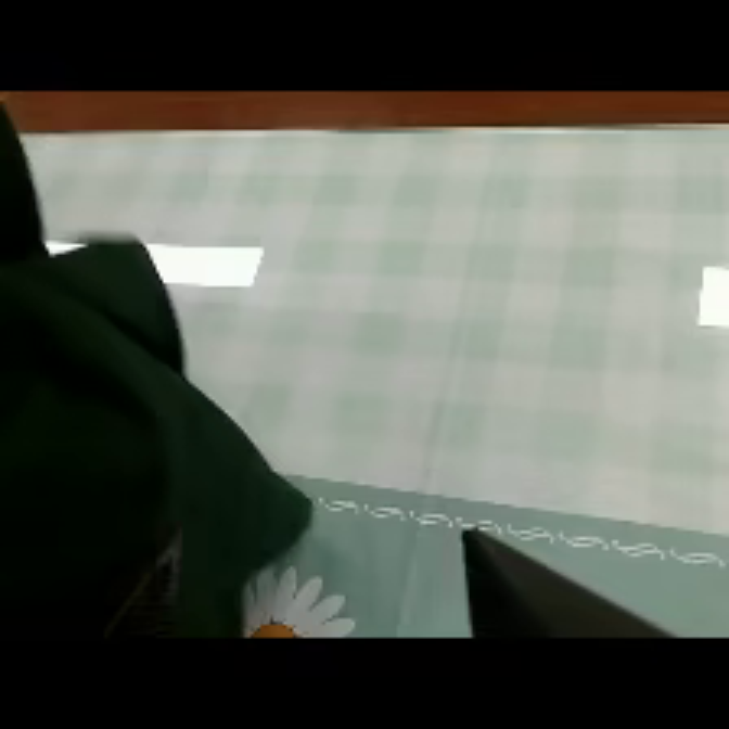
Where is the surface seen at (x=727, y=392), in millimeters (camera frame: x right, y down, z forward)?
(286, -9, 522)

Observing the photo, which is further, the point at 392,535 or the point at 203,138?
the point at 203,138

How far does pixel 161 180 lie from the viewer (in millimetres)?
781

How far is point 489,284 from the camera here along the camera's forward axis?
617mm

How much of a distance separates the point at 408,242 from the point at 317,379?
0.506ft

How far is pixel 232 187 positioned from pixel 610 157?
1.161ft

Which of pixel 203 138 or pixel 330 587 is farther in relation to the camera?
pixel 203 138

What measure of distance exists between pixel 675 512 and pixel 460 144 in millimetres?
391

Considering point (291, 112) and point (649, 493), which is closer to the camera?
point (649, 493)

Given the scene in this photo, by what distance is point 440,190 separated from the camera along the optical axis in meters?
0.680

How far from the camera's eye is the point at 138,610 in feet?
0.525

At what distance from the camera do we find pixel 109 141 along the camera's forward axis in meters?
0.833

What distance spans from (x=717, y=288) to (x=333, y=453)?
316 mm

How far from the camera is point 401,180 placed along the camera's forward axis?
0.697m

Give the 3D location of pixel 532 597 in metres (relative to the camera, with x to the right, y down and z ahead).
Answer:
(0.044, 0.039, 0.151)

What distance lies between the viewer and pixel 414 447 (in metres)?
0.563

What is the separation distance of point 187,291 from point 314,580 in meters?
0.309

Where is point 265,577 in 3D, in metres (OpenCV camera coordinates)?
(-0.037, 0.126, 0.544)

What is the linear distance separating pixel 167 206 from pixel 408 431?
1.202 feet

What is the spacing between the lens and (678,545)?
483mm

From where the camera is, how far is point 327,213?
70.1 cm
